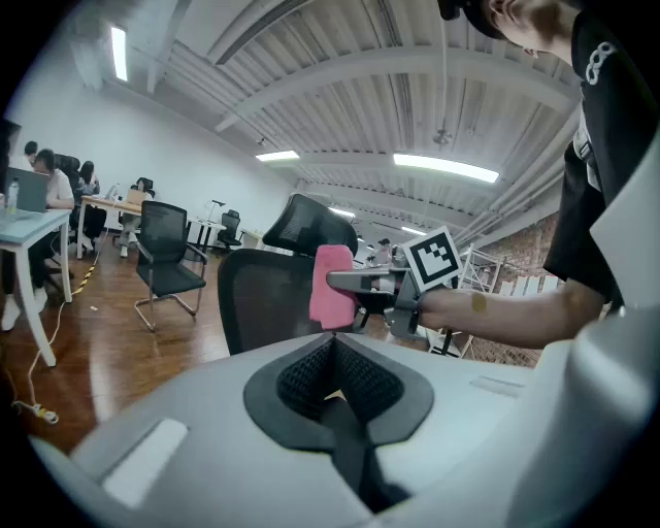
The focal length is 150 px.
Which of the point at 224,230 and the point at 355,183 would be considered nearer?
the point at 224,230

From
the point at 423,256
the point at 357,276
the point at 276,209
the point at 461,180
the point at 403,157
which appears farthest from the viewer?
the point at 276,209

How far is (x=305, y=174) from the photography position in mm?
4077

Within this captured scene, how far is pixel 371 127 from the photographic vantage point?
1.779 m

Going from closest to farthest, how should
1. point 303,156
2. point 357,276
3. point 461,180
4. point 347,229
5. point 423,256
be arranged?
point 423,256, point 357,276, point 347,229, point 461,180, point 303,156

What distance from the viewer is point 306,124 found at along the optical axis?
207.4 cm

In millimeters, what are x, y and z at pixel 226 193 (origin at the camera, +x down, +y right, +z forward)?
(-1505, -2299, 2934)

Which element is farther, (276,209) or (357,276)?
(276,209)

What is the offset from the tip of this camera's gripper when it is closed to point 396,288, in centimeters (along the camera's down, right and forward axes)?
(-1.6, 8.2, 9.1)

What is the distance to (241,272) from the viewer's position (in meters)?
0.314

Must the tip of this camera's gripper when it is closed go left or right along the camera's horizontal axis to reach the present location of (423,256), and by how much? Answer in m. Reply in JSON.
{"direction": "right", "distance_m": 0.103}

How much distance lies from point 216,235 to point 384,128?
394.3cm

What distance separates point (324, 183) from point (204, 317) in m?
4.356

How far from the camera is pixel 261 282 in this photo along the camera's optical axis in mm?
352

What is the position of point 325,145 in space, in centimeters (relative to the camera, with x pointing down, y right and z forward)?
(-219.8, -8.9, 257.8)

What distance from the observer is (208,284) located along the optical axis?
188.9 cm

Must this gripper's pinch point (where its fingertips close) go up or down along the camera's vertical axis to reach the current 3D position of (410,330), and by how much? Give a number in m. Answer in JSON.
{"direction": "down", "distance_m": 0.048}

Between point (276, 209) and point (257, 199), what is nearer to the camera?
point (257, 199)

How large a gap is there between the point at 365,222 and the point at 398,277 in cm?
489.4

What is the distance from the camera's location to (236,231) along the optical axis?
10.946ft

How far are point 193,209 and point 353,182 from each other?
371.3 cm

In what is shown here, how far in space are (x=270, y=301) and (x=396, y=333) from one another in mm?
291

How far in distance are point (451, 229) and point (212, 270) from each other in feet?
18.178

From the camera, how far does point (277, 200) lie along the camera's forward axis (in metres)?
4.075

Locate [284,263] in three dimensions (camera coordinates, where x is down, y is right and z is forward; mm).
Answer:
(7, -122, 406)

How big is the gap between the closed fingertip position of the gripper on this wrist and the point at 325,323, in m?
0.139

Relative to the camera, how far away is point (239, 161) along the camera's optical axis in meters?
2.905
